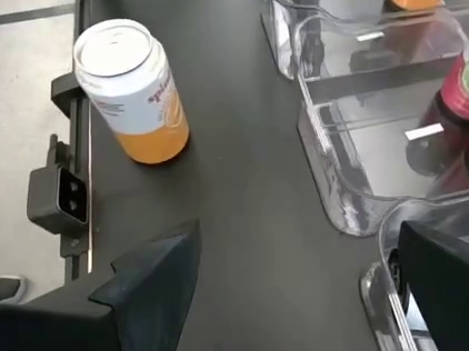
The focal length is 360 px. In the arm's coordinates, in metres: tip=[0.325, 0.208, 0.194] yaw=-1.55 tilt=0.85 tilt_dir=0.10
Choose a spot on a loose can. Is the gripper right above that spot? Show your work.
Loose can: pixel (130, 90)
Spot straight below the gripper: (302, 310)
Offset right in the image ≈ -0.116 m
Offset up in the image ≈ 0.134 m
Image right, in the arm's axes = (cos(yaw), sin(yaw)) = (cos(-1.55), sin(-1.55)) = (0.021, -1.000)
Image up, in the arm's axes = (-sin(yaw), cos(yaw)) = (1.000, 0.021)
Move = offset right * image right + offset up * image up = -0.116 * (0.021, -1.000) + 0.134 * (1.000, 0.021) = (0.132, 0.119) m
Goal = tip + move = (0.325, 0.208) + (0.132, 0.119) = (0.457, 0.327) m
Length of the move = sqrt(0.132^2 + 0.119^2) = 0.178 m
Lined up (within 0.02 m)? 0.178 >= 0.02, so no
